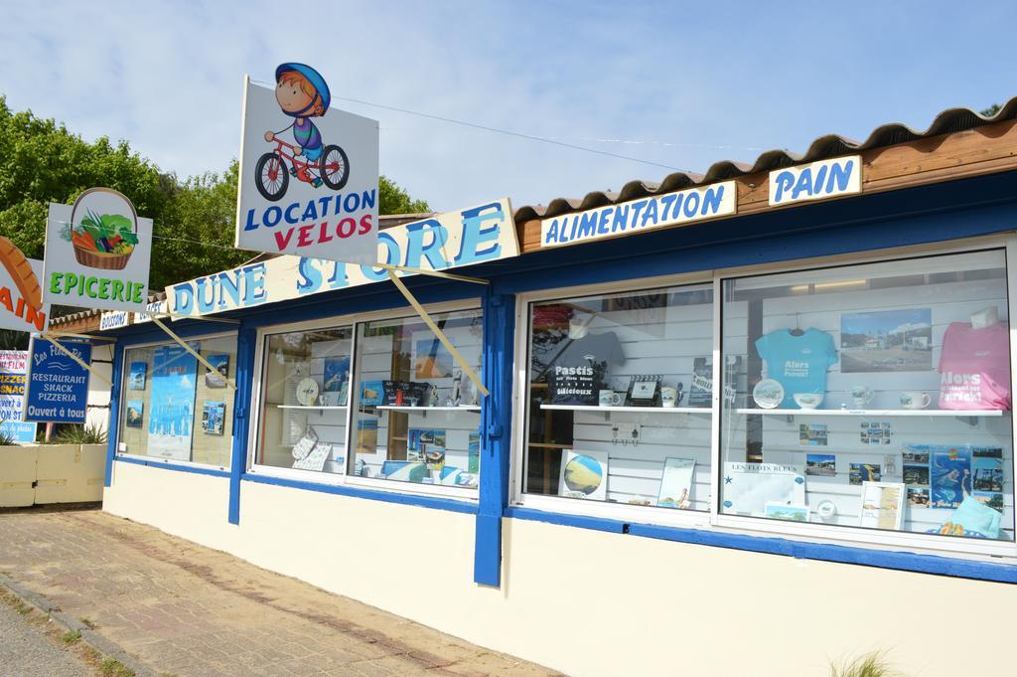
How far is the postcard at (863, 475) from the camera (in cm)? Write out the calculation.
Endpoints: (848, 473), (882, 475)
True size ~ 19.4 cm
Apparent size = sqrt((882 - 848)**2 + (475 - 473)**2) = 34 px
Focal length ~ 820 px
Depth = focal length * true size / apparent size = 820 * 19.4 / 34 = 467.9 cm
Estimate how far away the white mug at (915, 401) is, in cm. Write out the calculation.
Endpoints: (899, 400), (931, 400)
True size ~ 17.8 cm
Apparent size = 931 - 899 = 32 px
Depth = focal length * true size / apparent size = 820 * 17.8 / 32 = 456.1 cm
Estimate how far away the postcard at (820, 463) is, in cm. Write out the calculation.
Endpoints: (805, 465), (836, 465)
True size ~ 18.2 cm
Apparent size = 836 - 805 = 31 px
Depth = focal length * true size / apparent size = 820 * 18.2 / 31 = 481.4 cm
